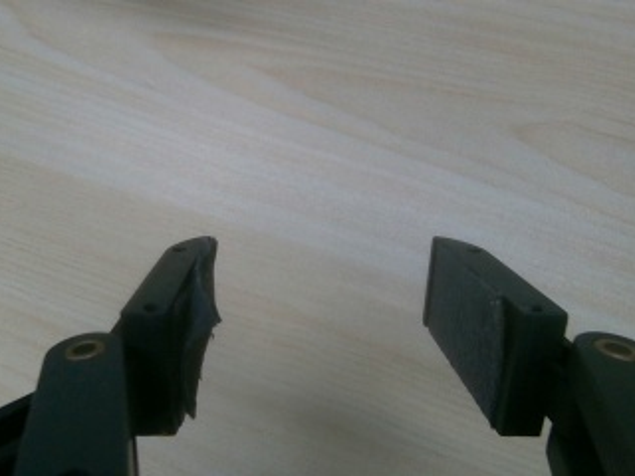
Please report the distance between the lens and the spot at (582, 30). 16.2 centimeters
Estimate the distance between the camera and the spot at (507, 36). 16.3 centimeters
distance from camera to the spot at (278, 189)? 15.7 centimeters
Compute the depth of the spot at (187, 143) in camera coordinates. 16.2 centimeters
